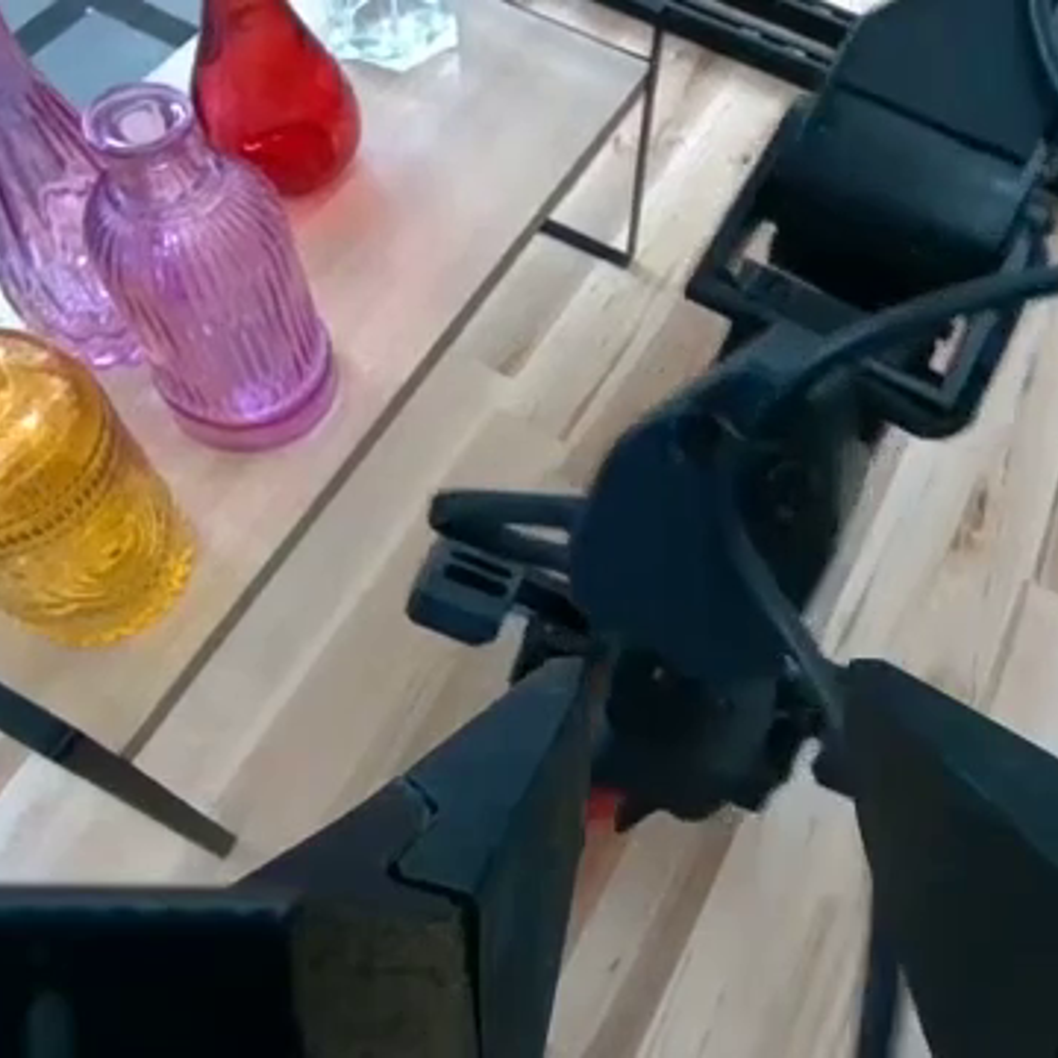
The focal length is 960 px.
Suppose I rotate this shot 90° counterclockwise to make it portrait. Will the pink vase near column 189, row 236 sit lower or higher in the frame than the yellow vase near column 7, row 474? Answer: higher
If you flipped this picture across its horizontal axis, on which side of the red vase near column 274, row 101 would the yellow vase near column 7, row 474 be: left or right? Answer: left
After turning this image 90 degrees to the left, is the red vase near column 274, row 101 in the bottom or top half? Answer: bottom
